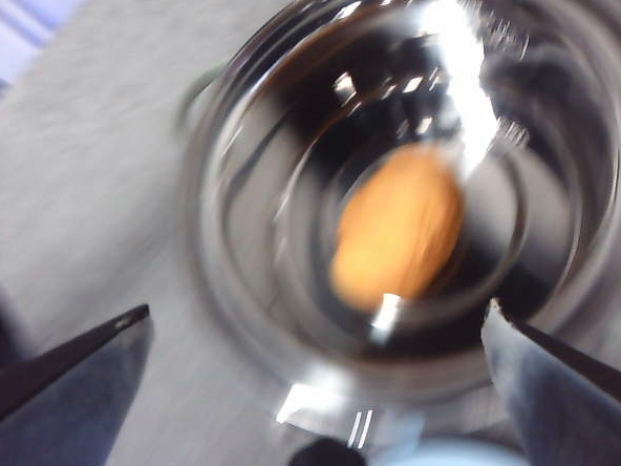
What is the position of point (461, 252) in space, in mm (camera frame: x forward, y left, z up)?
(277, -89, -11)

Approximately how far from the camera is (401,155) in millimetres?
268

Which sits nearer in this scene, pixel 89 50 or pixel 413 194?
pixel 413 194

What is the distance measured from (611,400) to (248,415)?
316 millimetres

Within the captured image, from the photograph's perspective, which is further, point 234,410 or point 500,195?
point 234,410

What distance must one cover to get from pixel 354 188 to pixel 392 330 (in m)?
0.110

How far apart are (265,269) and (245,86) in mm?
112

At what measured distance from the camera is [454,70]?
11.20 inches

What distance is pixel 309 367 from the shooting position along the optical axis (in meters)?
0.218

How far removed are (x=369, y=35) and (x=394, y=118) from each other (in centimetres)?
5.9

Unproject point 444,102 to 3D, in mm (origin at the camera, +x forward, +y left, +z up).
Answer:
(300, -85, 84)

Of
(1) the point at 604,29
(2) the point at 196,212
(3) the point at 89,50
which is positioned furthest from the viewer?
(3) the point at 89,50

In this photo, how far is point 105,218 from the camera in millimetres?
488

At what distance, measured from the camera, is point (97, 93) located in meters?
0.559

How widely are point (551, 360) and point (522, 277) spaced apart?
158mm

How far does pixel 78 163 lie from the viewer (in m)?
0.531

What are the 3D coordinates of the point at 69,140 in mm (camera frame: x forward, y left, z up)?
(550, 276, 107)

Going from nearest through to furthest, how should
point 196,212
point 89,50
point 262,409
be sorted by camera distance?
point 196,212 → point 262,409 → point 89,50

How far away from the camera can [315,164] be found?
1.092ft

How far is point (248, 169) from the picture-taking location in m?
0.300

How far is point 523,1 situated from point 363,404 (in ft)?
0.683

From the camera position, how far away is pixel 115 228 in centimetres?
47.8

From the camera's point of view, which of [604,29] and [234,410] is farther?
[234,410]
